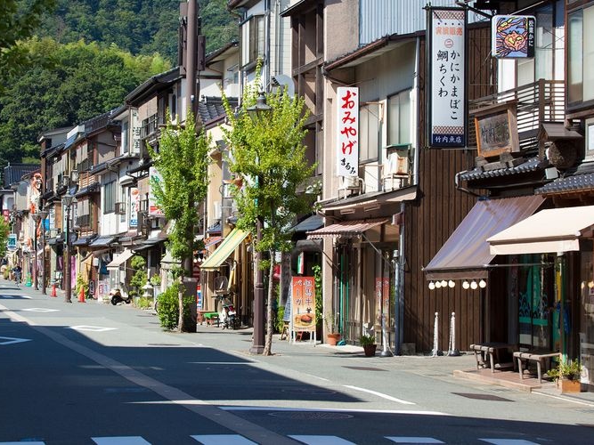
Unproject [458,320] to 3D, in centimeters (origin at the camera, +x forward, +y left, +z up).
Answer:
(2777, -412, -252)

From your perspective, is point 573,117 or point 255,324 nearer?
point 573,117

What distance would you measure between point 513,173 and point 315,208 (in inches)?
403

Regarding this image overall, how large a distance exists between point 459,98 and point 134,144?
45278 millimetres

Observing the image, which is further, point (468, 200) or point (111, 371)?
point (468, 200)

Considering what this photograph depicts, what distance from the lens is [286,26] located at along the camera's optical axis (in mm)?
39779

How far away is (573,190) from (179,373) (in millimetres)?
7997

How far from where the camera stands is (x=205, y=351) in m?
27.1

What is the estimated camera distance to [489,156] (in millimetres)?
23085

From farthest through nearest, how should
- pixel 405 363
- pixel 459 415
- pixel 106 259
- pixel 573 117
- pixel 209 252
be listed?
pixel 106 259 > pixel 209 252 > pixel 405 363 > pixel 573 117 > pixel 459 415

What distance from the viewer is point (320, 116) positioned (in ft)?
117

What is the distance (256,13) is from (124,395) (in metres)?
28.6

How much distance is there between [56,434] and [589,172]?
10990 mm

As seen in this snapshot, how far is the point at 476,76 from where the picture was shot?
27.7 m

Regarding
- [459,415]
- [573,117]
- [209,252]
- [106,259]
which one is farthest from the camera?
[106,259]

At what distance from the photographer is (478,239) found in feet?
72.1

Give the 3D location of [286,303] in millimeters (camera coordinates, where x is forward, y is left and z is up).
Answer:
(34998, 345, -2630)

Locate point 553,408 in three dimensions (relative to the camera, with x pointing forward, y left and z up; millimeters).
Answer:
(17680, -4168, -3018)

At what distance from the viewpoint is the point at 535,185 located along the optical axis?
21.7 m

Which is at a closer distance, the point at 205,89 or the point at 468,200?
the point at 468,200

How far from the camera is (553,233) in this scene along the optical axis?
58.9ft

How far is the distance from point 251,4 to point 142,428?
109ft

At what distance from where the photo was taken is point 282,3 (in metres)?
40.7
